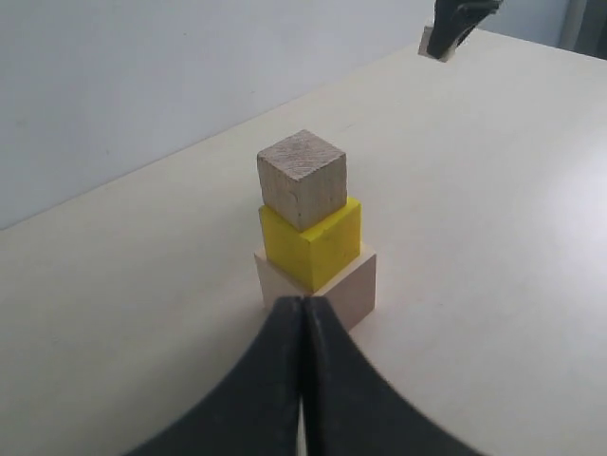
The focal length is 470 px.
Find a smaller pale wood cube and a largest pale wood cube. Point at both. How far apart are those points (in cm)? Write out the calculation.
Smaller pale wood cube: at (348, 292), depth ≈ 41.2 cm
Largest pale wood cube: at (302, 168), depth ≈ 33.2 cm
Difference in the image plane ≈ 11.0 cm
Depth difference = 41.2 − 33.2 = 8.0 cm
Straight-line distance = √(difference in the image plane² + depth difference²) = √(11.0² + 8.0²) = 13.6 cm
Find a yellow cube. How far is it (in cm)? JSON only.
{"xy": [315, 254], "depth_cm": 35.8}
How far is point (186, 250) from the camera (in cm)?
55.4
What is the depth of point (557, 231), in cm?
52.6
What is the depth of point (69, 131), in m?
0.609
